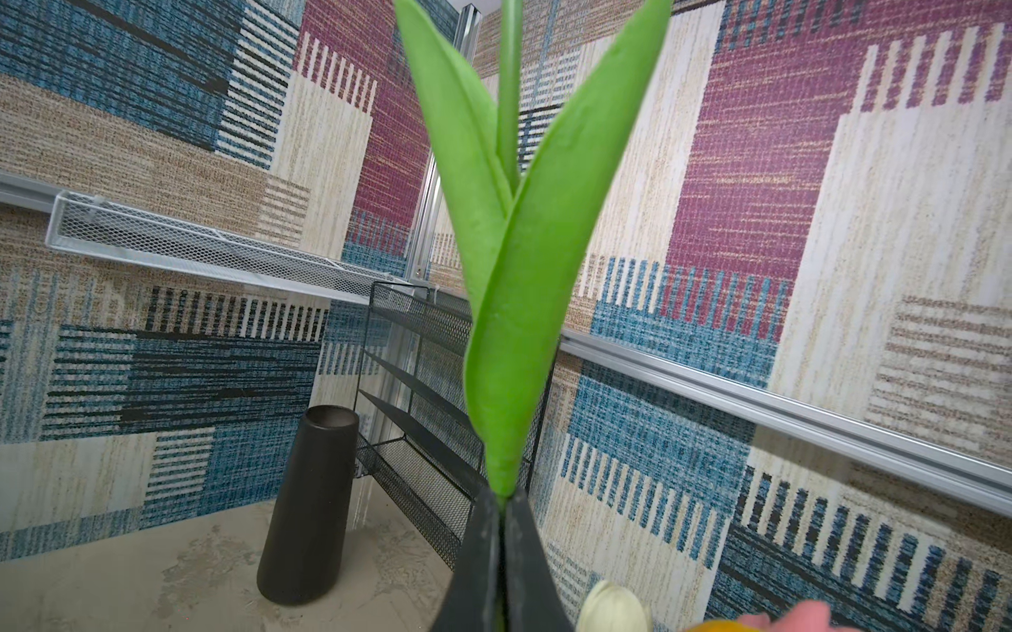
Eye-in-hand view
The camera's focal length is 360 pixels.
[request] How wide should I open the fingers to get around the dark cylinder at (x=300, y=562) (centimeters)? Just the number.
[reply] 8.6
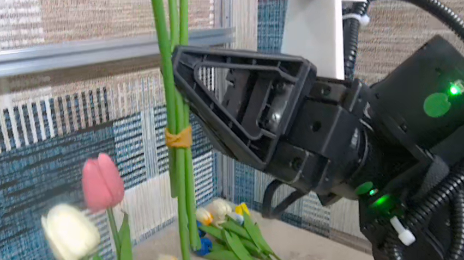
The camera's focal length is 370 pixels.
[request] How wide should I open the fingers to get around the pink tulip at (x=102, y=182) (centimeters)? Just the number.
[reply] 3.2
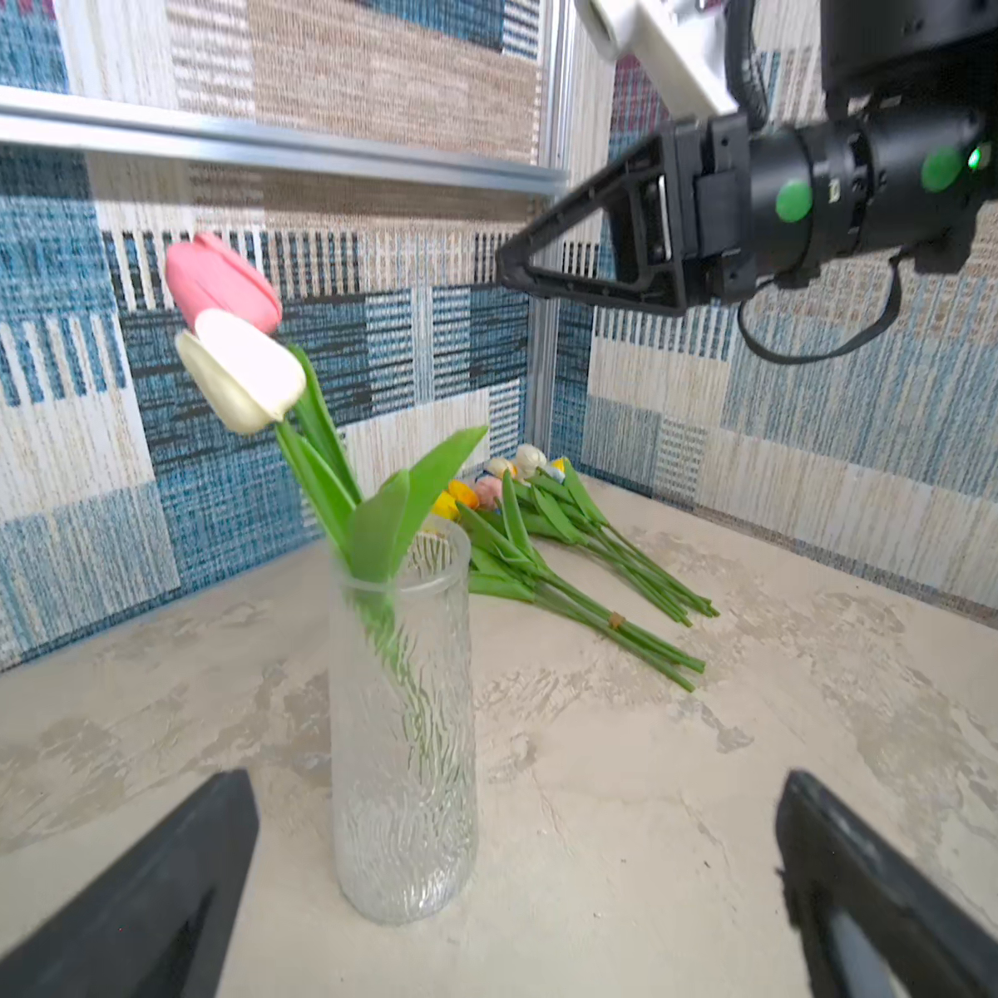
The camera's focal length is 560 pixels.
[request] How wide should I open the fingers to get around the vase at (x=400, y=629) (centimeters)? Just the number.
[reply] 6.8
